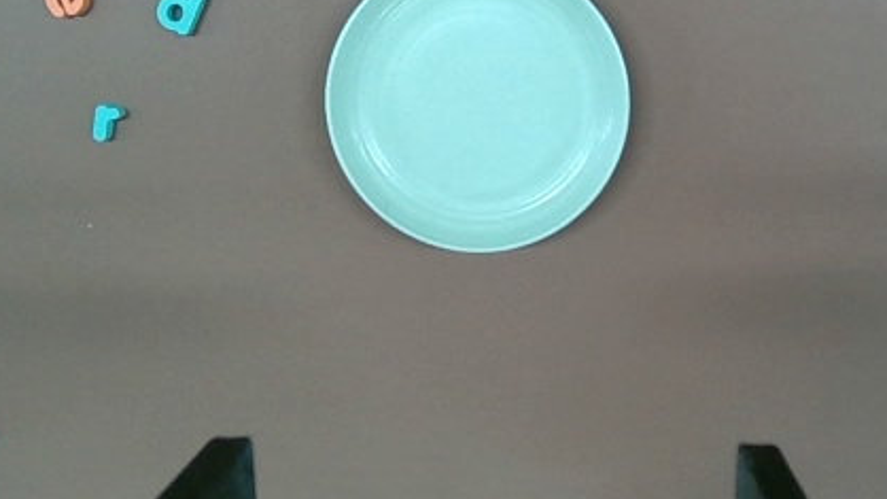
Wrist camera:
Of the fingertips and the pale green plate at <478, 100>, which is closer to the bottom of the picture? The fingertips are closer to the bottom edge than the pale green plate at <478, 100>.
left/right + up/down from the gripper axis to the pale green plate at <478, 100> The sideways and vertical offset from the gripper's axis to the pale green plate at <478, 100> is 39 mm to the left and 55 mm up.
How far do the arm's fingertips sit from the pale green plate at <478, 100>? About 410 mm from the pale green plate at <478, 100>.
